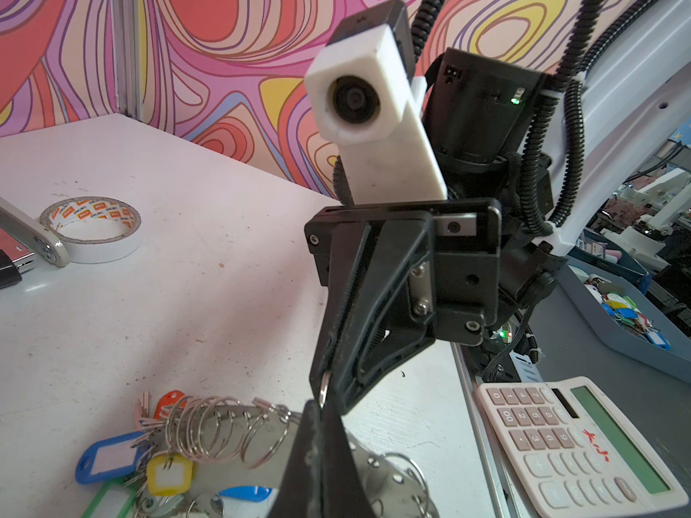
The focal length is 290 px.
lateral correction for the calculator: 26.3 cm to the right
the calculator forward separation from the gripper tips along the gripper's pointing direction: 10.0 cm
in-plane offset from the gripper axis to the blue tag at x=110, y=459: 13.2 cm to the left, 10.4 cm down
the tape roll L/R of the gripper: left
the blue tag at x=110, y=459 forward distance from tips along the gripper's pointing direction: 5.1 cm
